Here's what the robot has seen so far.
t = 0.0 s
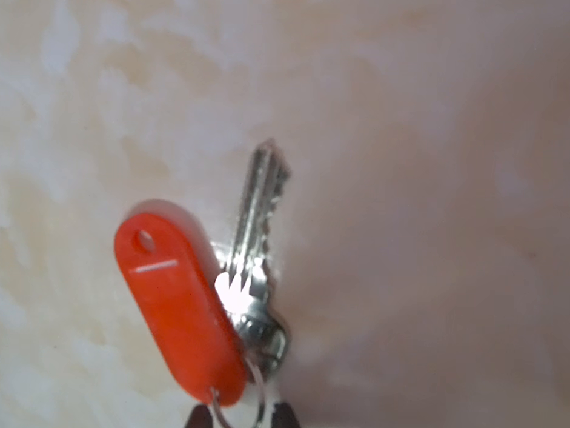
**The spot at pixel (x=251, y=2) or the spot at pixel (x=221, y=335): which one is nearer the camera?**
The spot at pixel (x=251, y=2)

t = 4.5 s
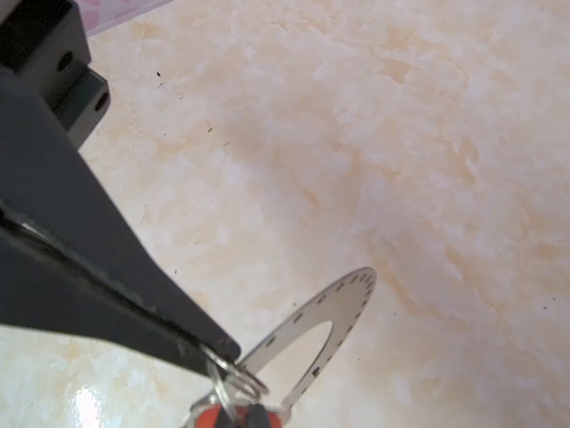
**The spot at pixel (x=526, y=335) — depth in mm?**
307 mm

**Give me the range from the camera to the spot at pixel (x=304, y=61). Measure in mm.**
452 mm

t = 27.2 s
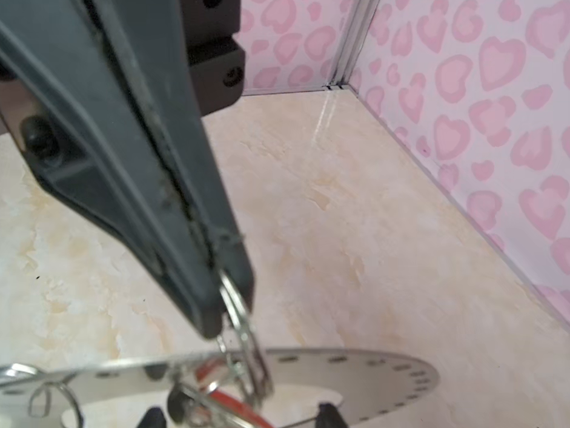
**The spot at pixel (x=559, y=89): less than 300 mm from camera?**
No

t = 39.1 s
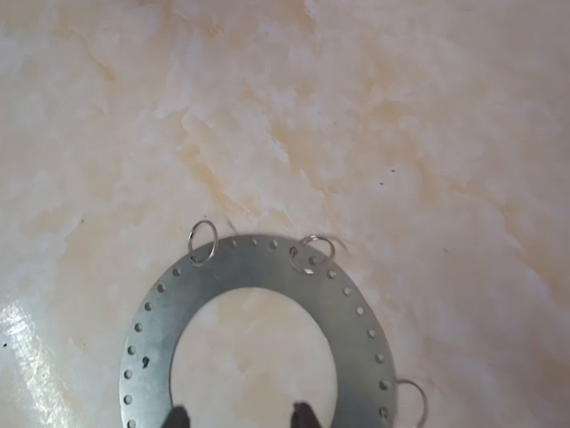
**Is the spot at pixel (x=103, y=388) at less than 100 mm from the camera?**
No

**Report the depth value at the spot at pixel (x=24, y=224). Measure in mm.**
230 mm

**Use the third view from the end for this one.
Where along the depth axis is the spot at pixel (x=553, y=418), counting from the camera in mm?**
283 mm

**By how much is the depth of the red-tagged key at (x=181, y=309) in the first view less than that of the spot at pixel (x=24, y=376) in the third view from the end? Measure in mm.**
214 mm

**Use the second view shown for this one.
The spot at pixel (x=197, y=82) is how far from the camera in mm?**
450 mm

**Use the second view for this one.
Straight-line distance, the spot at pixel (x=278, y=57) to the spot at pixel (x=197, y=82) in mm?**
96 mm

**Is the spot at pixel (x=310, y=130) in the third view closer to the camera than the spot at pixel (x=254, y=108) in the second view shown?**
No

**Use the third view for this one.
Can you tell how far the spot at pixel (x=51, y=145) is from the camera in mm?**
96 mm

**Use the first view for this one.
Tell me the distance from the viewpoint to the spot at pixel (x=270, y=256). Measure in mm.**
85 mm

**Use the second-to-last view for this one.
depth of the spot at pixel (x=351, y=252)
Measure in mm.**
565 mm

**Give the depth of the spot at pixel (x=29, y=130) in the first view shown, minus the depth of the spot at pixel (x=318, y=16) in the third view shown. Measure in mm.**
-720 mm

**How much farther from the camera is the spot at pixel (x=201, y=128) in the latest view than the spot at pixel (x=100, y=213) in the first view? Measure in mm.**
153 mm

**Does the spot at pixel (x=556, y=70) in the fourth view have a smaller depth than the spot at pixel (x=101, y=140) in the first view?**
No

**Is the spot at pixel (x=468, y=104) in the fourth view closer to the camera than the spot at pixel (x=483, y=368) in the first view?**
No

